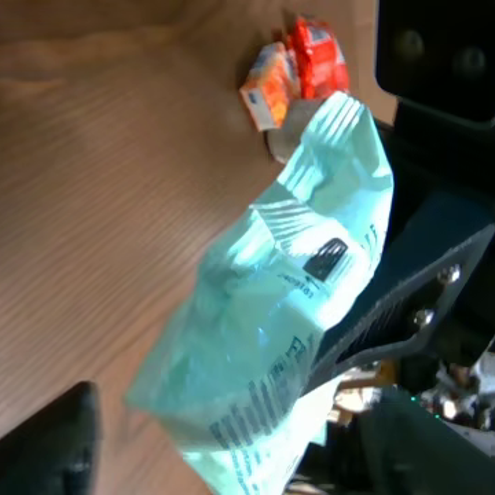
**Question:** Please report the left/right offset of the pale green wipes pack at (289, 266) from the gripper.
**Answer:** Right 1.2 centimetres

